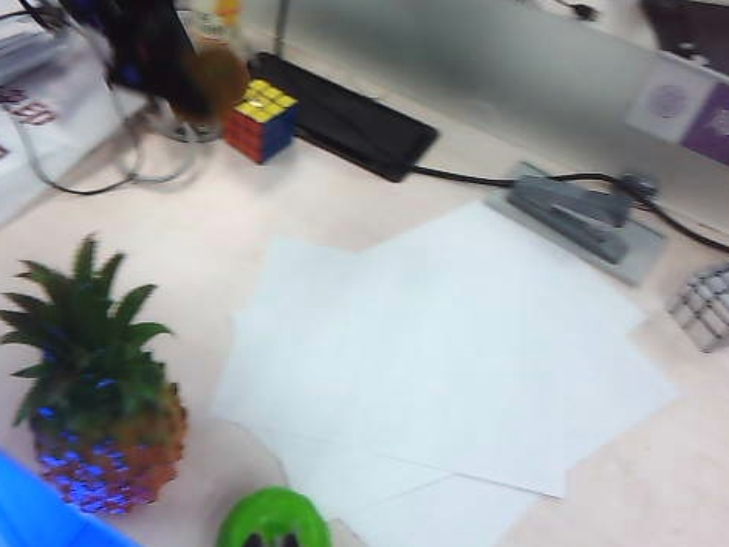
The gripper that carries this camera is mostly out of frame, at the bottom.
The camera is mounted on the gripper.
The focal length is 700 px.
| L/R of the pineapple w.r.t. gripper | Left |
